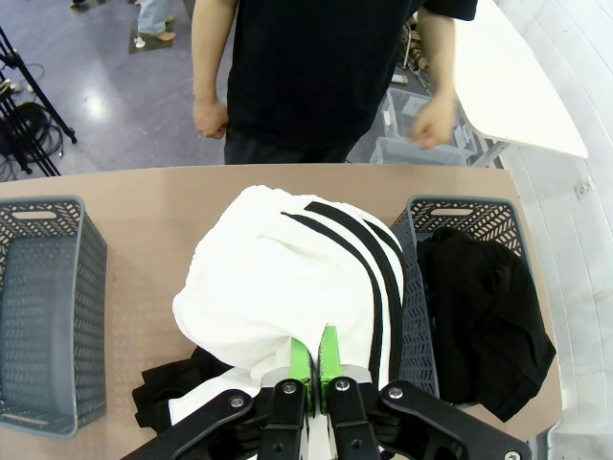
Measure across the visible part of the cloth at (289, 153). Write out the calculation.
Actual size ≈ 28.9 cm
Edges: (225, 145), (344, 160)
Apparent size = √((344 - 225)² + (160 - 145)²) = 120 px
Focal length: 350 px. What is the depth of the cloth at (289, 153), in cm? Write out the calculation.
Distance from the camera = focal length · actual size / apparent size = 350 · 28.9 / 120 = 84.3 cm
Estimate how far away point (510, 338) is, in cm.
36.4
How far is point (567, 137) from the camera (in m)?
0.89
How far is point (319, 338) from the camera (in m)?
0.14
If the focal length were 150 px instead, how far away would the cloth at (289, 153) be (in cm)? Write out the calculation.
Distance from the camera = focal length · actual size / apparent size = 150 · 28.9 / 120 = 36.1 cm
